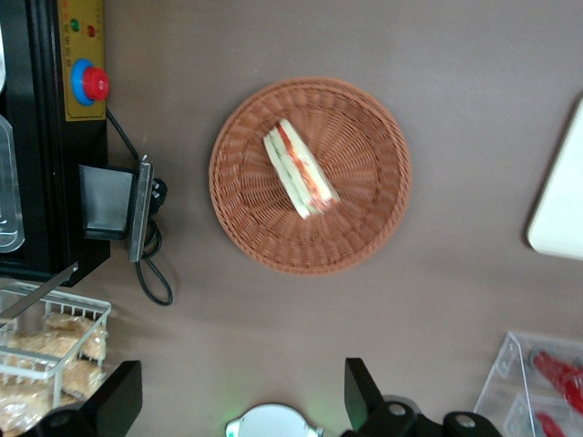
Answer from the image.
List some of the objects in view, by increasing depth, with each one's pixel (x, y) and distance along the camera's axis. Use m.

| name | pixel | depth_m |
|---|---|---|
| wrapped sandwich | [304, 182] | 0.463 |
| clear plastic container | [12, 234] | 0.471 |
| round wicker basket | [358, 144] | 0.541 |
| white wire basket | [25, 367] | 0.555 |
| packaged bread | [56, 344] | 0.612 |
| packaged bread | [94, 348] | 0.632 |
| packaged bread | [81, 378] | 0.632 |
| clear plastic container | [516, 396] | 0.695 |

